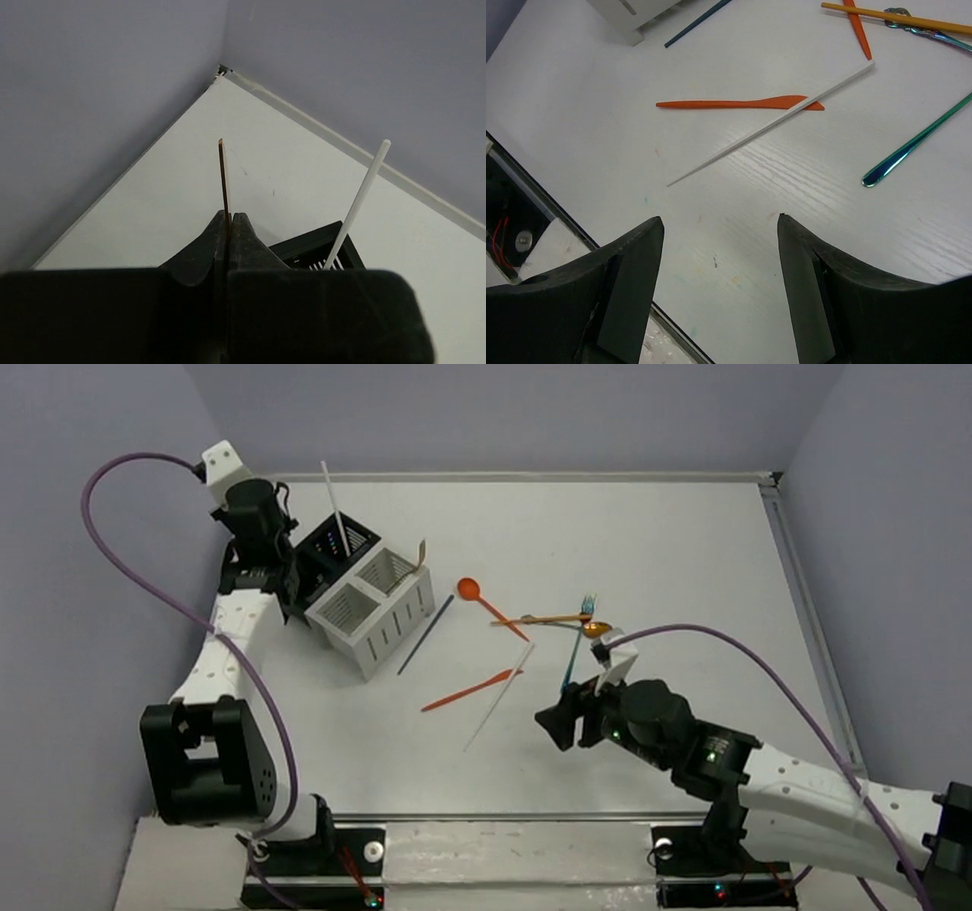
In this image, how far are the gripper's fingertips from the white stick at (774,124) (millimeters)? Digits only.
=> 169
